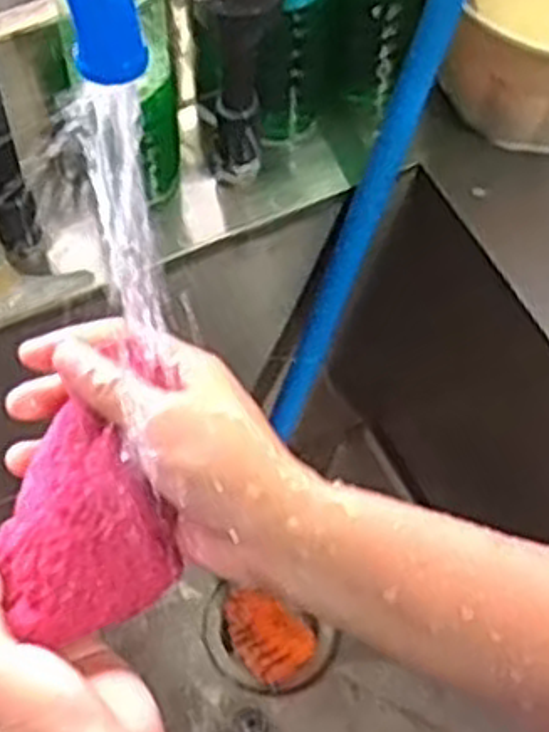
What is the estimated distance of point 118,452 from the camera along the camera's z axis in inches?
16.45

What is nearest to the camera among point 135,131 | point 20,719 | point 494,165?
point 135,131

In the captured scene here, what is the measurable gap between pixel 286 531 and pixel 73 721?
0.345 ft

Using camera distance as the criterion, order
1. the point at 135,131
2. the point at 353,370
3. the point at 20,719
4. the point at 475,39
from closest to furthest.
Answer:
the point at 135,131
the point at 20,719
the point at 475,39
the point at 353,370

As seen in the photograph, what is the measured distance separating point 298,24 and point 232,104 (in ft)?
0.206

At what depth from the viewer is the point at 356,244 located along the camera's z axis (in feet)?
2.342

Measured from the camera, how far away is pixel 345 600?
39.2 cm

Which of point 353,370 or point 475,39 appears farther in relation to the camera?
point 353,370

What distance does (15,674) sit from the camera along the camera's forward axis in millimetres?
381

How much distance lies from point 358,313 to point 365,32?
31.2 cm

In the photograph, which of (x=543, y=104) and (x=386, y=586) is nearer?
(x=386, y=586)

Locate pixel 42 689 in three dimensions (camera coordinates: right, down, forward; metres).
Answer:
(-0.086, 0.120, 0.378)

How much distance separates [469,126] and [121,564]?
433mm

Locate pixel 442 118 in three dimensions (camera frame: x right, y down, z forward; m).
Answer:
(0.111, -0.164, 0.728)

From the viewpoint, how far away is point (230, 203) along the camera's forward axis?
728mm

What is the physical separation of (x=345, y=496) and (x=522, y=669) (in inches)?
3.49

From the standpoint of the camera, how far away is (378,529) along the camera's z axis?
0.386 meters

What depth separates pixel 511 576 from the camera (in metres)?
0.377

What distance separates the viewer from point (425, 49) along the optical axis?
636 millimetres

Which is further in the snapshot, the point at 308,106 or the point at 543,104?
the point at 308,106

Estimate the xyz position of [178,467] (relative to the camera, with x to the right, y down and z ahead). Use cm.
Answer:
(-3.6, 3.8, 39.1)

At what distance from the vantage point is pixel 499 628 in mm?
371

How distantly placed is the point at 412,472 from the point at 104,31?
0.742 m
